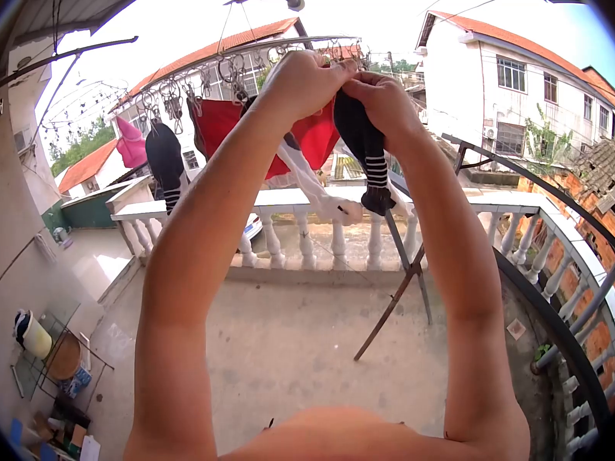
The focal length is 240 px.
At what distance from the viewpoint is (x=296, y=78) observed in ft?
0.561

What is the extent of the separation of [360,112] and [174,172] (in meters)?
0.246

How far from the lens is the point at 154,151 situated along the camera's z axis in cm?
26.5

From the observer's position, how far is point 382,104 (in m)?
0.211

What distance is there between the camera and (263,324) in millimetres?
1641

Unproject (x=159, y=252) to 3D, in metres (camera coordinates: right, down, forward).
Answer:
(-0.121, 0.018, 0.166)

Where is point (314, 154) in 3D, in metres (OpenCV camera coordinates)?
(0.017, -0.168, 0.504)

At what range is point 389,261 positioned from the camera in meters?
1.750

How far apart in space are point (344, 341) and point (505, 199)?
1.534m

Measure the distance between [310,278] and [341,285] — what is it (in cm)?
25.4

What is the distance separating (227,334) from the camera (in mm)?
1568

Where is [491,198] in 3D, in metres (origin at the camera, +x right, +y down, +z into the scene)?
(1.268, -0.219, 1.248)

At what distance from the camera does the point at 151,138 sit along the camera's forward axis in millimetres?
261

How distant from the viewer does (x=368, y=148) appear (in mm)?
260

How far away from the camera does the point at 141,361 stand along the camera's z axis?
5.98 inches

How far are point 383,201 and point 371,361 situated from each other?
4.534 ft
